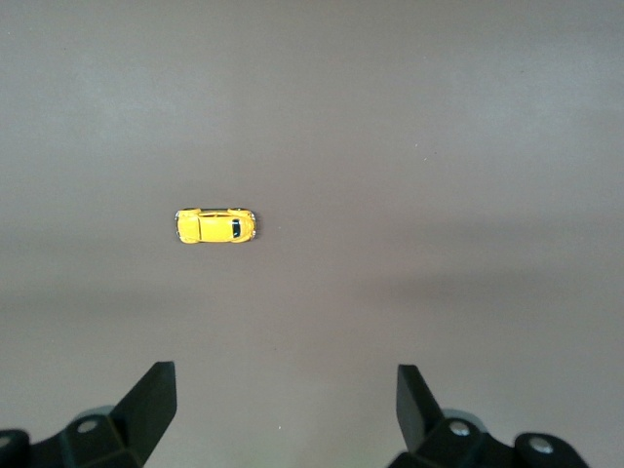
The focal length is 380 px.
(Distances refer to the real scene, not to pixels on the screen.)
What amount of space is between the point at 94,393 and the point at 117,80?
47.7 centimetres

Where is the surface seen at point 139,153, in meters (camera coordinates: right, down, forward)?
(-0.239, -0.112, 0.514)

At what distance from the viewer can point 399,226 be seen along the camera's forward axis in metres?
0.536

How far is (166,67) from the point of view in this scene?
0.489m

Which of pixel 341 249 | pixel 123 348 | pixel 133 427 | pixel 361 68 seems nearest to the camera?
pixel 133 427

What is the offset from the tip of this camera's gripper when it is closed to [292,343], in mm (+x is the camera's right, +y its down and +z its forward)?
(-22, 106, 413)

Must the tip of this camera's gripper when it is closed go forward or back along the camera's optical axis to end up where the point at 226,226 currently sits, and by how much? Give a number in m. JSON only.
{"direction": "forward", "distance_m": 0.339}

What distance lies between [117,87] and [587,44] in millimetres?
615

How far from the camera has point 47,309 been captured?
22.20 inches

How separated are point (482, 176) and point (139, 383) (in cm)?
50.6

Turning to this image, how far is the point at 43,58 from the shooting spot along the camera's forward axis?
1.595 ft

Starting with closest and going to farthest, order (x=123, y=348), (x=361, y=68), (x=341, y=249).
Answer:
(x=361, y=68), (x=341, y=249), (x=123, y=348)

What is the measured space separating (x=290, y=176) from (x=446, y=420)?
439 mm

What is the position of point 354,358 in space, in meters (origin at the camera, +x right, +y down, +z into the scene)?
(0.062, 0.190, 0.582)

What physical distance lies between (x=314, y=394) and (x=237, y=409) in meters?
0.127

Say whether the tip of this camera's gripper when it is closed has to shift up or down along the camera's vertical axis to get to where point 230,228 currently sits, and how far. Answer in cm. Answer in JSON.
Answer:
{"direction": "up", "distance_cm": 6.9}

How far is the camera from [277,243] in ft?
1.781

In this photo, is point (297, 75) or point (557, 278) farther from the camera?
point (557, 278)

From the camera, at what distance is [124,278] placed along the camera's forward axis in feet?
1.817

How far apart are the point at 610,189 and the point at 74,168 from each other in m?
0.748

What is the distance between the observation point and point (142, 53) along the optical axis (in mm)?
485

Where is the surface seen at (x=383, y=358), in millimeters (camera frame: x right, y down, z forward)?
(107, 190, 581)

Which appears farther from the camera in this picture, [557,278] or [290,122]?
[557,278]

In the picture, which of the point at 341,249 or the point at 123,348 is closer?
the point at 341,249

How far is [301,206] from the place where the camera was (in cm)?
53.1

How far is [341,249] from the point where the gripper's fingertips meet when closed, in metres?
0.385

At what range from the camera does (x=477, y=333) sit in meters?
0.572
